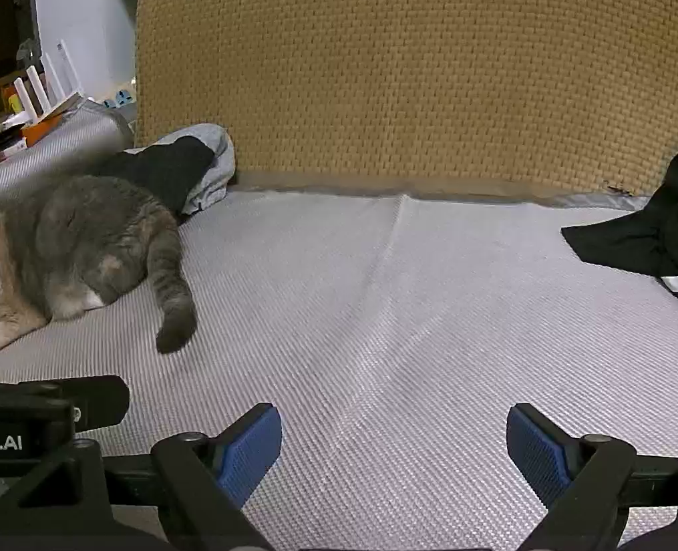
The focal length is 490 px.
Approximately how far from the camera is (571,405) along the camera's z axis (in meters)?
0.395

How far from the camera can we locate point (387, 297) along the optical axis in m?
0.565

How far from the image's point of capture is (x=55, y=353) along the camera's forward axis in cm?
52.7

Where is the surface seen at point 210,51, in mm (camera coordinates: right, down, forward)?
(-248, -418, 841)

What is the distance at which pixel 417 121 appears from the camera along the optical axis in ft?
2.549

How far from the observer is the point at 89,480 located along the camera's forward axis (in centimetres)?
7.0

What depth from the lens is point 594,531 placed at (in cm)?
5.6

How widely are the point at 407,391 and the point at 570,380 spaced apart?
0.155m

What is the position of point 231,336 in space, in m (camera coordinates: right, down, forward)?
(-0.118, 0.065, 0.531)

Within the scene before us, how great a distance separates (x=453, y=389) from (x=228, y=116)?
67.5 cm

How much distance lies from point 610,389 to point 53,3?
1.324 metres

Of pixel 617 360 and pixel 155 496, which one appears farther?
pixel 617 360

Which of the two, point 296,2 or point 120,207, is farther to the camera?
point 296,2

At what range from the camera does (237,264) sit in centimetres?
66.8

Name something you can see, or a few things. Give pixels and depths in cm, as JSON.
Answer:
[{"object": "bed cover", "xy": [394, 306], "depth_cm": 55.0}, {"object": "headboard", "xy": [447, 73], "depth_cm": 73.1}, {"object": "cat", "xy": [60, 253], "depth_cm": 54.2}]

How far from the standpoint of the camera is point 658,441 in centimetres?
33.9

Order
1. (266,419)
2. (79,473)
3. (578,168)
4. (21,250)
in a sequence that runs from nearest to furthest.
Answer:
(79,473) → (266,419) → (21,250) → (578,168)

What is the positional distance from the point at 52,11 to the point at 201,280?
87.7 centimetres
